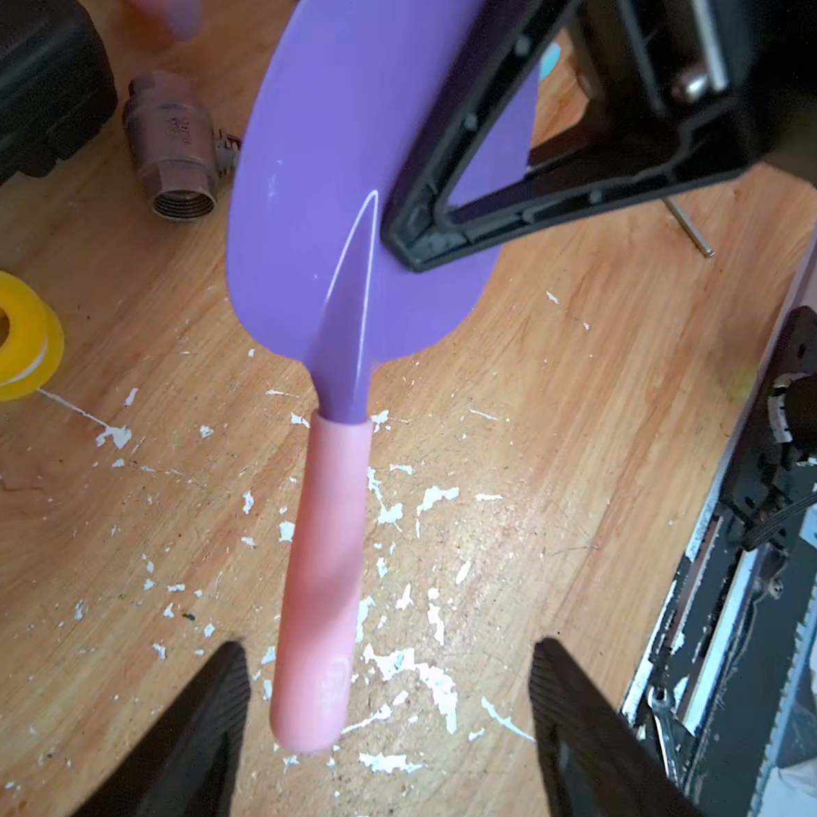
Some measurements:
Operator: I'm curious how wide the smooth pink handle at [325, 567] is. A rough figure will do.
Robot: approximately 2 cm
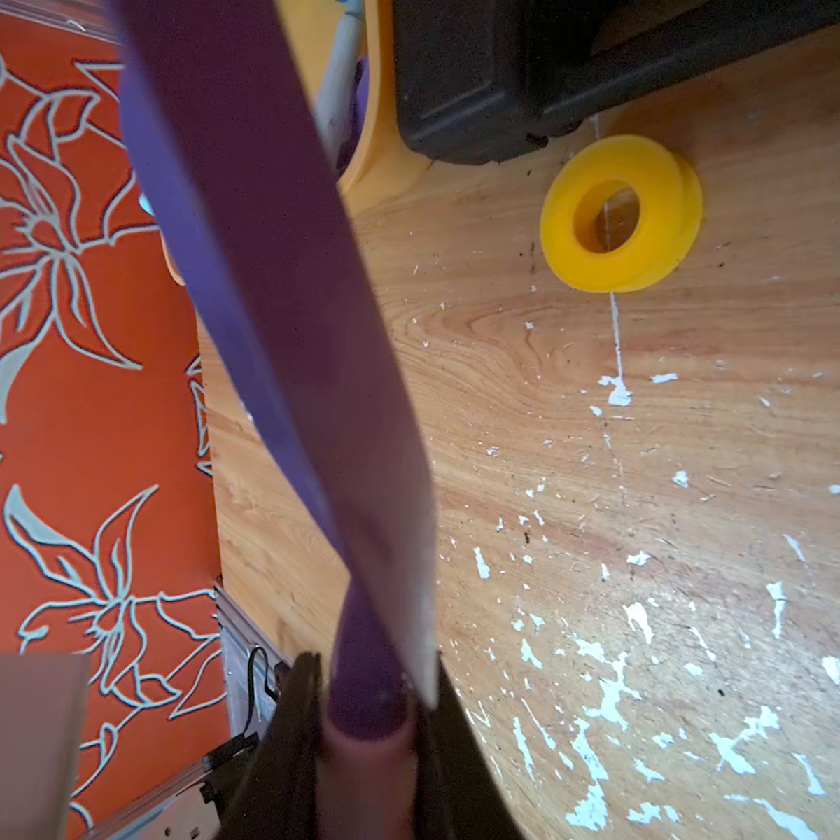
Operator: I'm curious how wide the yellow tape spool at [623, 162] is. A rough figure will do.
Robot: approximately 6 cm
